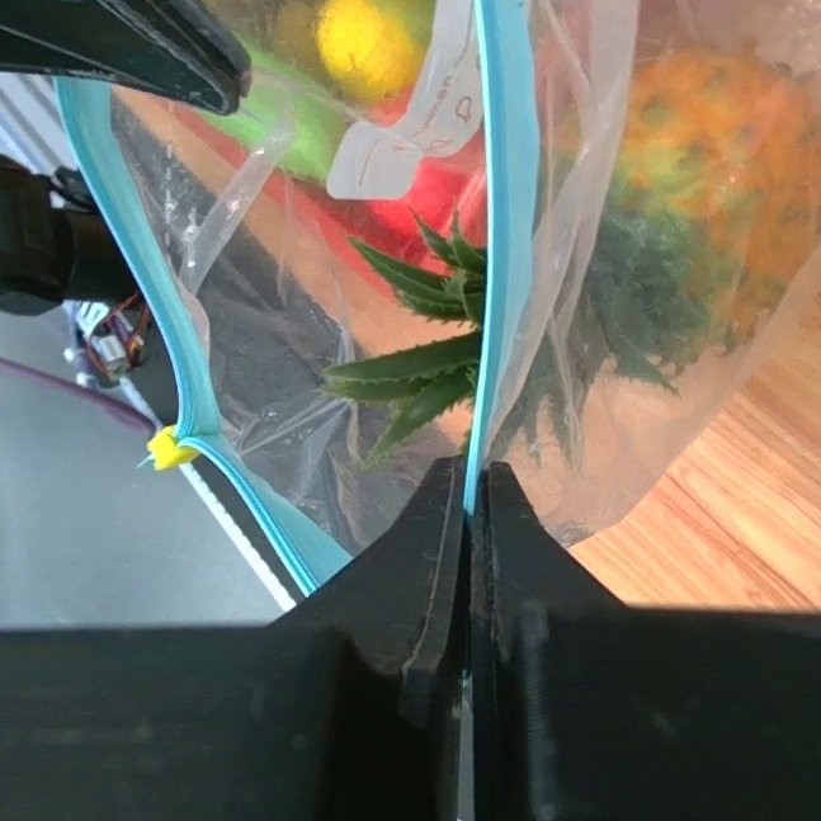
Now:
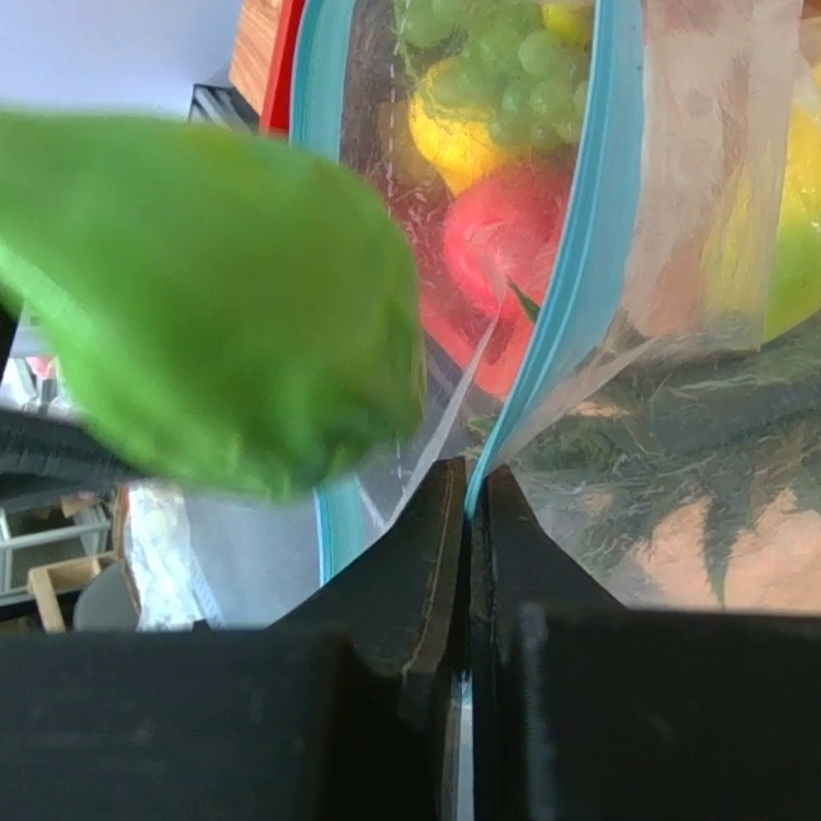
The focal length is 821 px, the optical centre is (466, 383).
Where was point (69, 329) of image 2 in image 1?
moved
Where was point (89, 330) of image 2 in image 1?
moved
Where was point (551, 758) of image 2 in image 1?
on the gripper
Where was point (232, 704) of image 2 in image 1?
on the gripper
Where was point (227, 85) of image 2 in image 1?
hidden
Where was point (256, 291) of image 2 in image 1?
moved
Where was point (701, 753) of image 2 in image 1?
on the gripper
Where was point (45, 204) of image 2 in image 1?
moved
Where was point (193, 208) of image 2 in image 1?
moved
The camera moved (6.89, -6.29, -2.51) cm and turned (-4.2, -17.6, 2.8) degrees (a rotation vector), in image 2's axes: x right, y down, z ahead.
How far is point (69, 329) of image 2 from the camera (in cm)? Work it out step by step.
Same point in image 1: it moved, so can't triangulate
Estimated depth ≈ 7.8 cm
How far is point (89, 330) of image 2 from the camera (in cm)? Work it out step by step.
Same point in image 1: it moved, so can't triangulate
Estimated depth ≈ 7.8 cm
